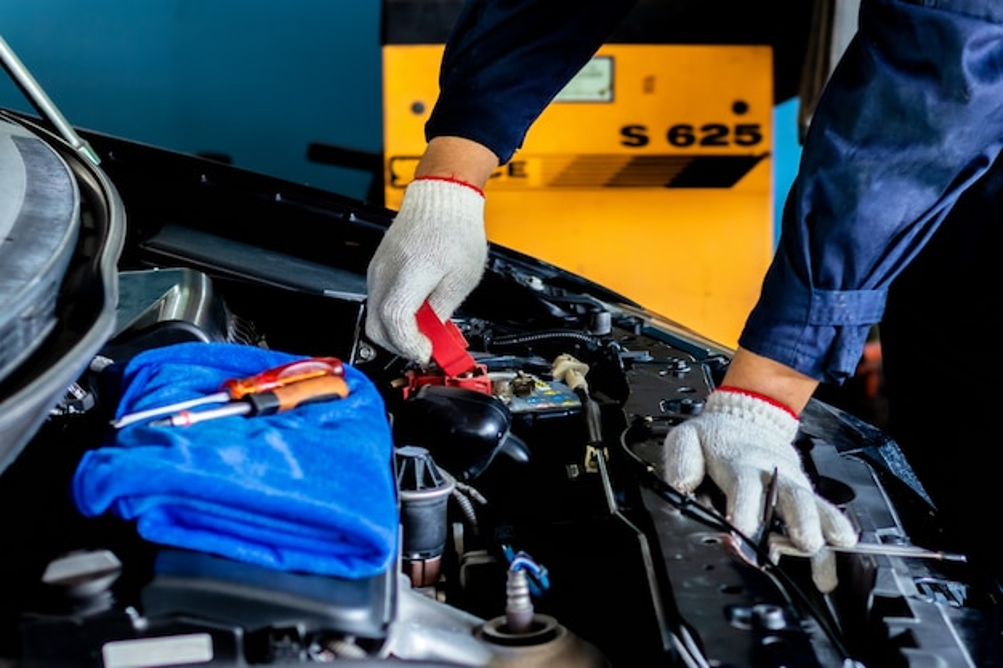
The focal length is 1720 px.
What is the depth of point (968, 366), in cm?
191.6
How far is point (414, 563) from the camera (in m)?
1.442
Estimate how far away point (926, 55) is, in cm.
152.5
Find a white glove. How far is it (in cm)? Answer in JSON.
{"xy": [750, 468], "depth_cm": 145.8}
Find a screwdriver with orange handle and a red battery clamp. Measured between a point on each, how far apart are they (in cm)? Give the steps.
Screwdriver with orange handle: at (245, 386), depth: about 133.1 cm
Red battery clamp: at (446, 356), depth: about 173.3 cm
Difference in the image plane: about 14.3 cm
Depth difference = 173.3 - 133.1 = 40.2 cm
Straight-line distance = sqrt(difference in the image plane^2 + depth difference^2) = sqrt(14.3^2 + 40.2^2) = 42.7 cm
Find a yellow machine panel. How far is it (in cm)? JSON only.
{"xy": [630, 175], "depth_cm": 329.3}
